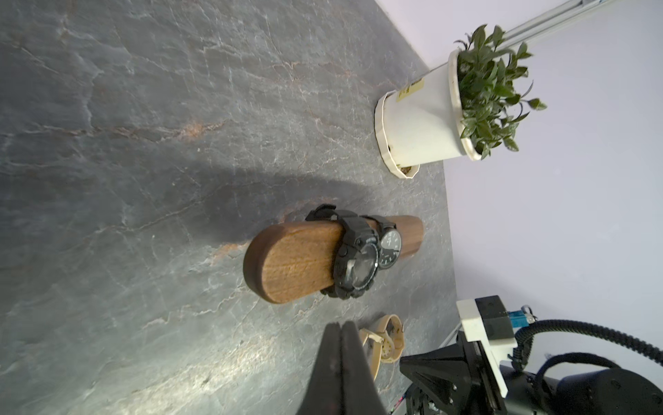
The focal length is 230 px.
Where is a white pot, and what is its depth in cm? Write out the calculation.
Location: (420, 114)
Opposite edges: (375, 126), (462, 108)
Size in pixels = √((462 - 375)² + (126 - 108)²) = 89 px
True size ≈ 13.9 cm
Distance = focal length · true size / size in pixels = 230 · 13.9 / 89 = 35.9 cm
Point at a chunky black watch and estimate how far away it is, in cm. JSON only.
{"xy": [357, 254], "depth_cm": 18.3}
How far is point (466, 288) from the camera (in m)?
0.694
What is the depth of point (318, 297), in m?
0.282
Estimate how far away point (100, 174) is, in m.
0.154
